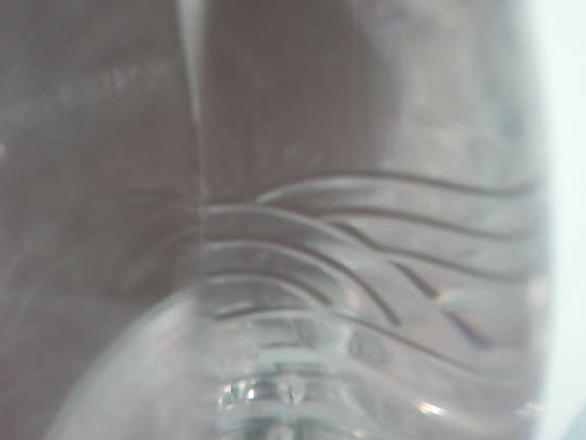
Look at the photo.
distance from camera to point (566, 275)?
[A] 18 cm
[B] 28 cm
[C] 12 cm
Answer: A
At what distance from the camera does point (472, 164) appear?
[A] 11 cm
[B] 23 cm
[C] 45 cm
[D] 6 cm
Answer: B
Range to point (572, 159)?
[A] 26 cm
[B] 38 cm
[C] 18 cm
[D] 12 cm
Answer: C
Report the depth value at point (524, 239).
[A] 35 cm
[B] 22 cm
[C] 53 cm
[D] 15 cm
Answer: B
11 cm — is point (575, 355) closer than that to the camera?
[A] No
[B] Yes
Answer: A
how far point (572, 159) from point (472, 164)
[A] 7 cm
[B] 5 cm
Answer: B
